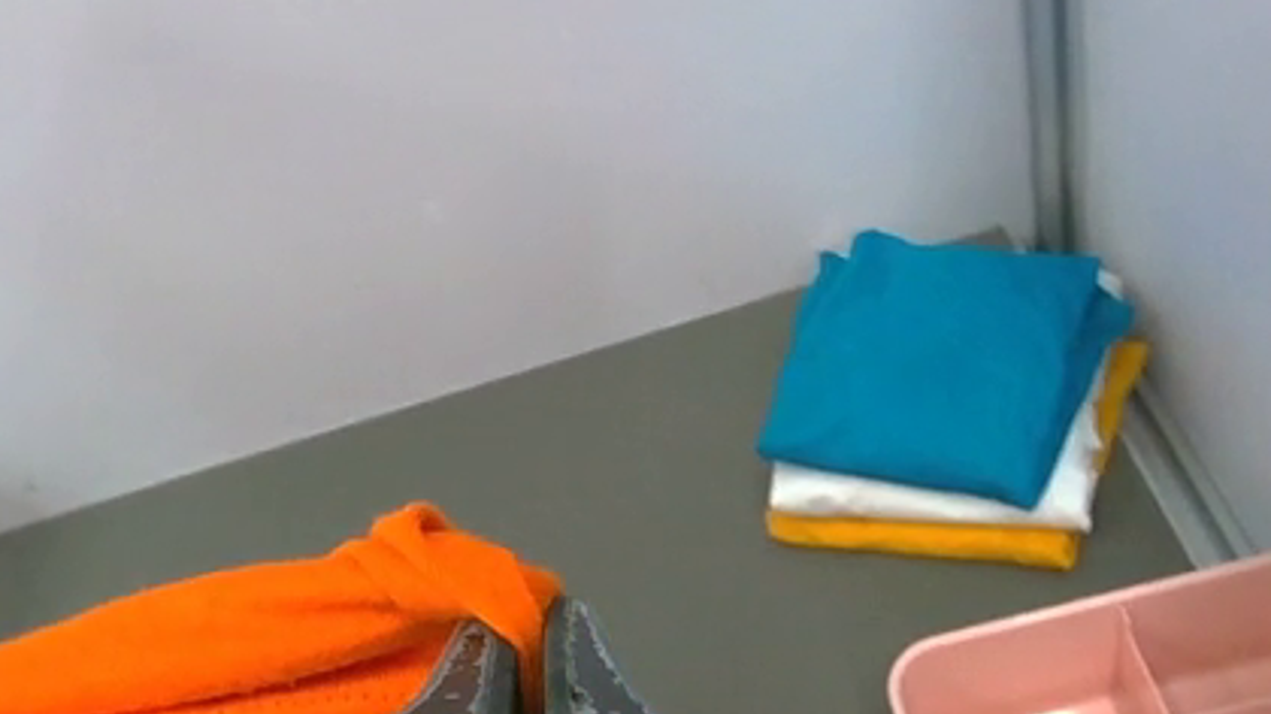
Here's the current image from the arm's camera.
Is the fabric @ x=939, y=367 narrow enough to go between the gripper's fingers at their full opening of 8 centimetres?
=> nope
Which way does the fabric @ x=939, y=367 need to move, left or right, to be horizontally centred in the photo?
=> left
